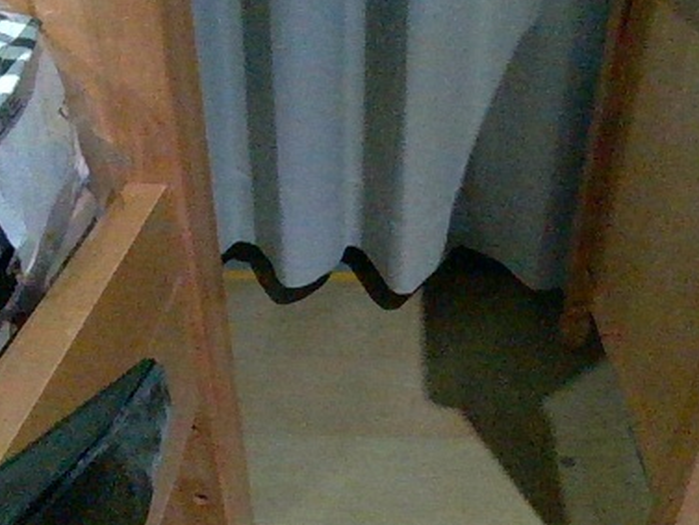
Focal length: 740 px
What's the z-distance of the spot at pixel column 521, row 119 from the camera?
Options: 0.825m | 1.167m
0.825m
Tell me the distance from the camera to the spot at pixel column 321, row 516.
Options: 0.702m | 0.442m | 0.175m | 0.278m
0.702m
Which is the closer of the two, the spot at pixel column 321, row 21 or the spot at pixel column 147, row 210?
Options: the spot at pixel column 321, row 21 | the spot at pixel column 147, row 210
the spot at pixel column 147, row 210
